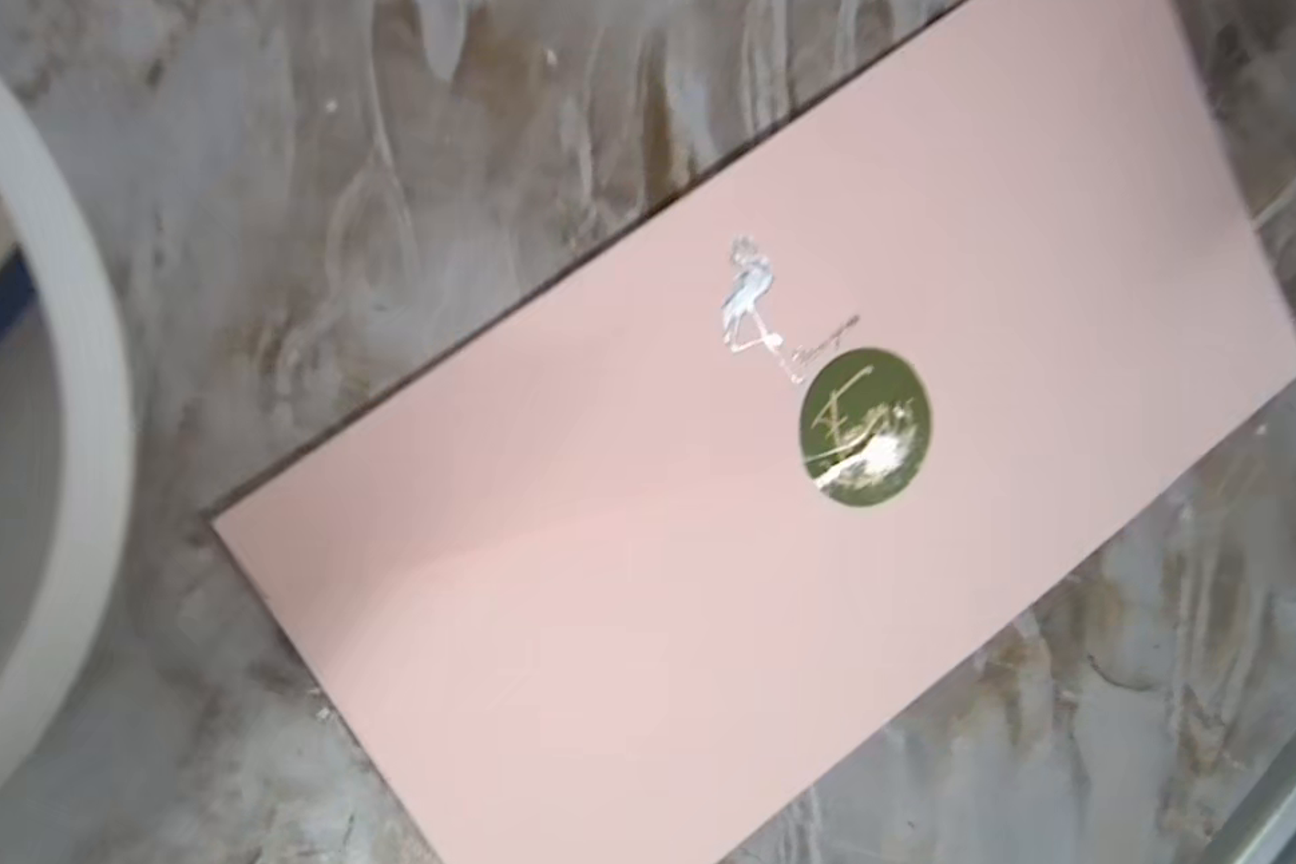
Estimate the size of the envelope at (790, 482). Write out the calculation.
Physical size ≈ 22.6 cm
Edges: (377, 766), (1234, 180)
Size in the image = sqrt((1234 - 377)^2 + (766 - 180)^2) = 1038 px
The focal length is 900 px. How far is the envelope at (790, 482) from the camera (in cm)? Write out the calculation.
Depth = focal length * physical size / size in the image = 900 * 22.6 / 1038 = 19.6 cm
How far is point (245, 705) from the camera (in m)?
0.16
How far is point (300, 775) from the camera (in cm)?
16.3
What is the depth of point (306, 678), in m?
0.16
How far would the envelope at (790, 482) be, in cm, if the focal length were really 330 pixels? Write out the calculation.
Depth = focal length * physical size / size in the image = 330 * 22.6 / 1038 = 7.2 cm
